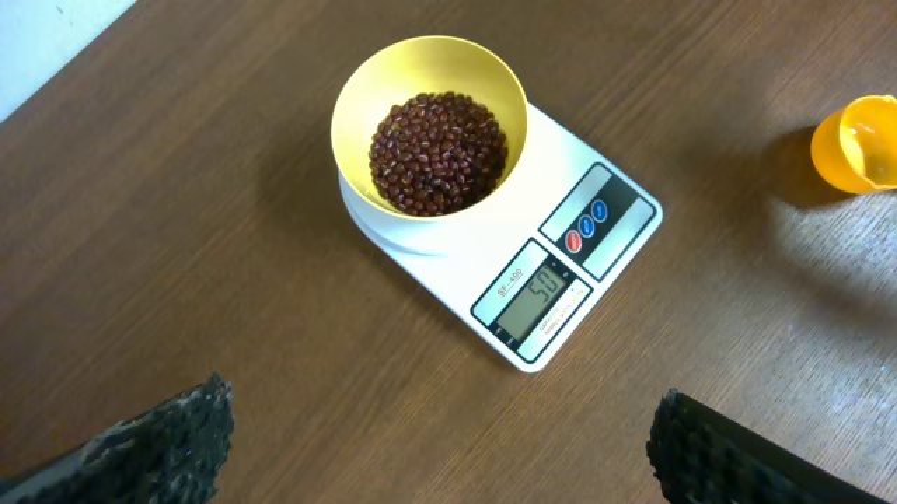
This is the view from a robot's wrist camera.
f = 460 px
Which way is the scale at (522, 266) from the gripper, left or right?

Right

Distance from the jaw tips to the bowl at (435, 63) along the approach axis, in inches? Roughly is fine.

10 in

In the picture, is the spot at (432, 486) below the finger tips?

Yes

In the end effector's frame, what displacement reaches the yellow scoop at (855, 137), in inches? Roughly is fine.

11 in right, 0 in up, 10 in forward

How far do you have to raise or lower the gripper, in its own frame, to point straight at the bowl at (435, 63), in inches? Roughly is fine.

2 in up

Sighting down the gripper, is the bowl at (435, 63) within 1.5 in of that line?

No

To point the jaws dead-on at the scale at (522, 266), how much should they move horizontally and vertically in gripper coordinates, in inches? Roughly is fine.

2 in right, 3 in down

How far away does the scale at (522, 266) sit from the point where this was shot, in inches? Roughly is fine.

12 in

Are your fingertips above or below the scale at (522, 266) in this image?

Below

